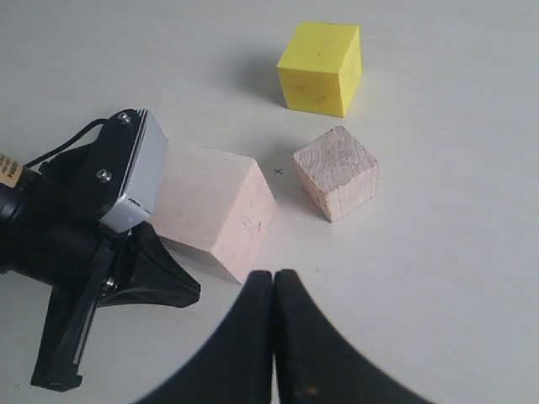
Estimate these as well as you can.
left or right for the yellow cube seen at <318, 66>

right

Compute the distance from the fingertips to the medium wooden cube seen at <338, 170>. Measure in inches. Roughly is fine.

8 inches

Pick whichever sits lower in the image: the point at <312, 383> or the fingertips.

the point at <312, 383>

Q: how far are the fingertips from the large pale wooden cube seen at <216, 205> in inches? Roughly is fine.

7 inches

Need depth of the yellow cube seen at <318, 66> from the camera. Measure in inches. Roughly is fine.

14 inches

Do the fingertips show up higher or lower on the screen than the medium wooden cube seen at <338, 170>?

lower

